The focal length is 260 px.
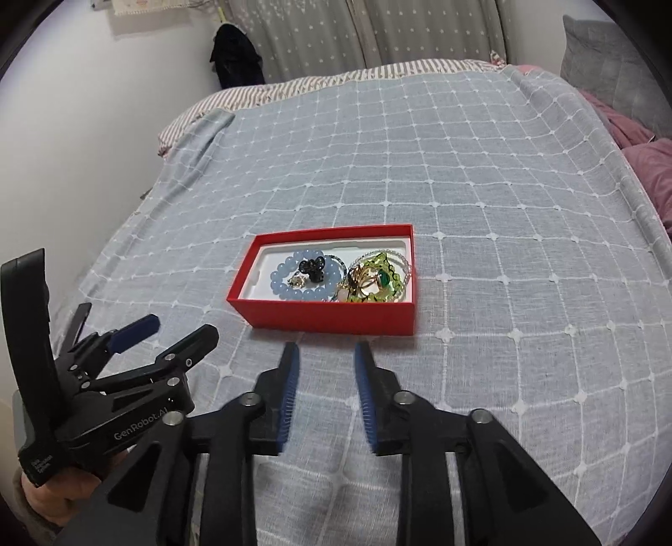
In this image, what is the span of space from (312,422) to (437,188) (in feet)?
1.226

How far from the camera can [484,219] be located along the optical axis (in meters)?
0.299

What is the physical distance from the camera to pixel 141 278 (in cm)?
43.4

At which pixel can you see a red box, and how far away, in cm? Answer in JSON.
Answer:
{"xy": [328, 317], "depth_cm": 23.2}

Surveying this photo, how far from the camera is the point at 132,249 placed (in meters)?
0.549

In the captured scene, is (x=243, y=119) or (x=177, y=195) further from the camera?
(x=243, y=119)

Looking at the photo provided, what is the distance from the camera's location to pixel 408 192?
379 mm

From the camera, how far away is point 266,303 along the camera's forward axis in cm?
23.6

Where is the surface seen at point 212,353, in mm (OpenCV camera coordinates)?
(-136, 82, 273)

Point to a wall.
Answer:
(84, 126)

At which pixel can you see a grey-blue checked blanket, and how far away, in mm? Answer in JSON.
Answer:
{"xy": [462, 168], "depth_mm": 401}

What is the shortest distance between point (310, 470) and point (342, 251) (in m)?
0.214

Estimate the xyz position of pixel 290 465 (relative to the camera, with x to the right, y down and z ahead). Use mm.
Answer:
(-32, 152, 177)

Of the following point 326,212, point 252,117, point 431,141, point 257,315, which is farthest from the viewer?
point 252,117

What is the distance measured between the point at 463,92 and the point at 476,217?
51.2 cm

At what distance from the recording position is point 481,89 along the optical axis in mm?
473

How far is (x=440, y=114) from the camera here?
518mm

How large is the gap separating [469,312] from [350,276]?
12.4cm

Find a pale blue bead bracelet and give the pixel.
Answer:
(279,285)

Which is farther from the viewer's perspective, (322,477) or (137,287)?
(137,287)

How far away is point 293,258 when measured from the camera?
278mm
